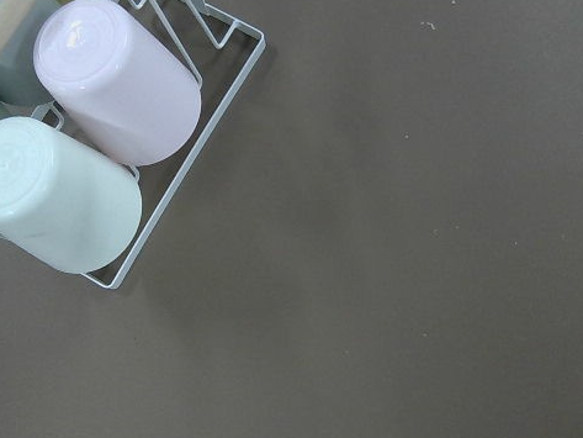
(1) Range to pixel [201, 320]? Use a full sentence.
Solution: The depth of pixel [201, 320] is 16.2 in.
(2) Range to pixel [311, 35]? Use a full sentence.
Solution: The depth of pixel [311, 35] is 17.8 in.
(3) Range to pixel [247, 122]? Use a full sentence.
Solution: The depth of pixel [247, 122] is 17.3 in.
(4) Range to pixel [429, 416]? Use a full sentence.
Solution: The depth of pixel [429, 416] is 15.5 in.
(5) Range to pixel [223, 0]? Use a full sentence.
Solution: The depth of pixel [223, 0] is 18.1 in.
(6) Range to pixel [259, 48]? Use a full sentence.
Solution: The depth of pixel [259, 48] is 17.5 in.
